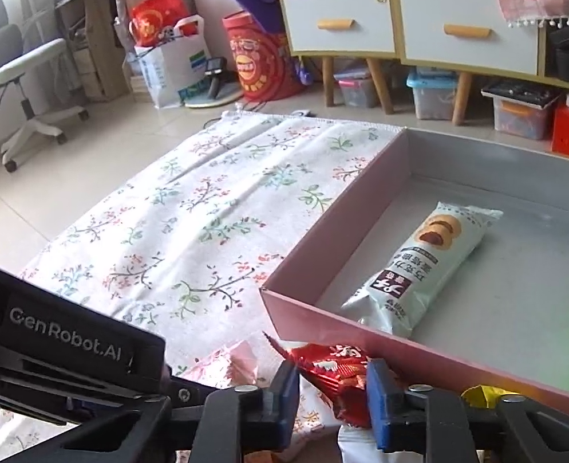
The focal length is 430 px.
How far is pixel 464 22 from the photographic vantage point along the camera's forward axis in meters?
0.881

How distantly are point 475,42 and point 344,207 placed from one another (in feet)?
2.884

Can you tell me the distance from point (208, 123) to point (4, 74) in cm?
113.7

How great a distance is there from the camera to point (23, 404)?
0.132 metres

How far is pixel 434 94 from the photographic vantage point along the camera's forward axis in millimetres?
1104

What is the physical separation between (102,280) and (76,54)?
2454 millimetres

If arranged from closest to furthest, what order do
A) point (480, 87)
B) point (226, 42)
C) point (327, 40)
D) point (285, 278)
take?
point (285, 278) < point (480, 87) < point (327, 40) < point (226, 42)

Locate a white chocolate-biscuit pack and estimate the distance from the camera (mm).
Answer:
(421, 272), 220 mm

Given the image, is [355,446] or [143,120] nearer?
[355,446]

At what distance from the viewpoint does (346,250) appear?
27.7 centimetres

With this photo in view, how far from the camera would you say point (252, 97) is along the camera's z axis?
1.536 meters

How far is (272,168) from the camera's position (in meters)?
0.404

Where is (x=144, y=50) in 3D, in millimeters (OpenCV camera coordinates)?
(-602, -762, 1625)

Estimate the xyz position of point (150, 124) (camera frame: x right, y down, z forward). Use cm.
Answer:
(-57.4, -45.4, 171.6)

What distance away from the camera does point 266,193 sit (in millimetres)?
373

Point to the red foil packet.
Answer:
(334, 369)

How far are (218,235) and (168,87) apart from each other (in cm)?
160.5

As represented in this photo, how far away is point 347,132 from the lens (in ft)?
1.404

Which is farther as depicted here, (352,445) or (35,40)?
(35,40)
